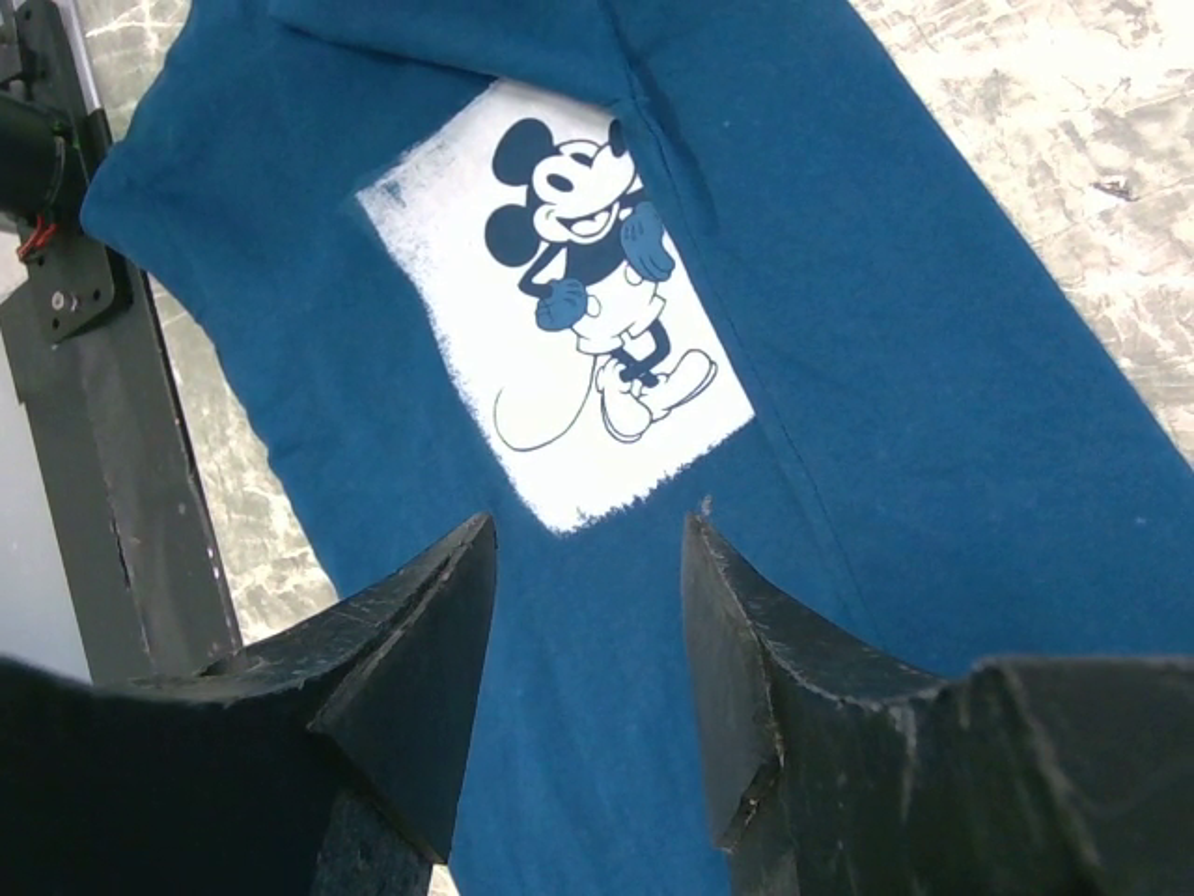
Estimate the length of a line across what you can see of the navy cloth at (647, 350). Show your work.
Physical size ≈ 30.8 cm
Endpoints: (312, 541), (967, 169)
Size in pixels = √((967 - 312)² + (541 - 169)²) = 753 px
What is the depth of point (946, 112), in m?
0.243
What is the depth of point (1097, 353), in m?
0.223
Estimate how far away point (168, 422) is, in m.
0.396
